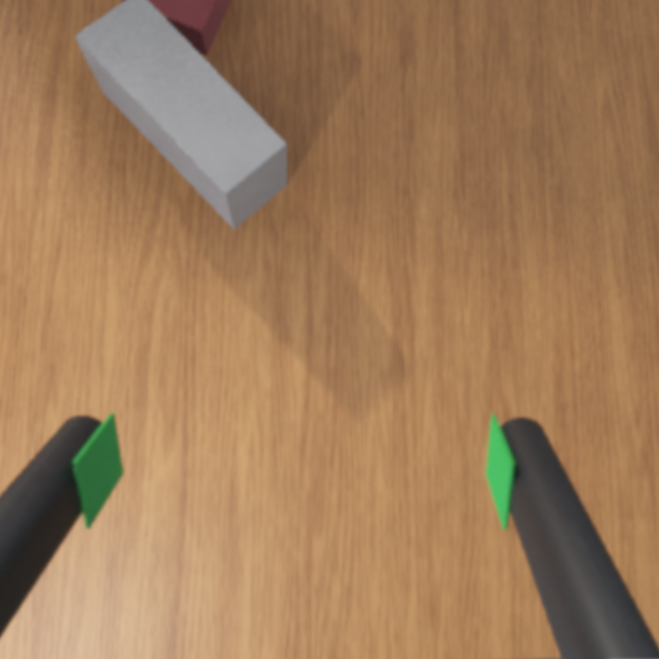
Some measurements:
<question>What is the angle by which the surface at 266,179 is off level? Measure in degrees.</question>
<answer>90°.</answer>
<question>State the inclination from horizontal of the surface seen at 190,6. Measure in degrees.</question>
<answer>0°.</answer>
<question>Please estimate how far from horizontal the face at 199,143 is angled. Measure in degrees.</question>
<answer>0°.</answer>
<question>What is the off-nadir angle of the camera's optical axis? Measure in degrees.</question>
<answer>12°.</answer>
